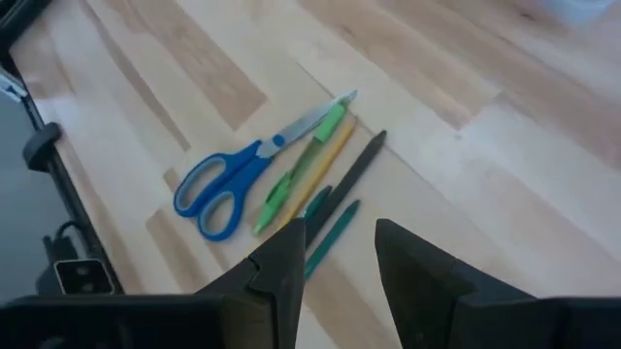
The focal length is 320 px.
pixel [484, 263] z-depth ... 21.7 cm
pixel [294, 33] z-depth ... 31.2 cm
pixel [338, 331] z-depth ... 23.8 cm
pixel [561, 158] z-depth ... 21.6 cm
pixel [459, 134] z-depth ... 24.1 cm
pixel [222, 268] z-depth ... 28.0 cm
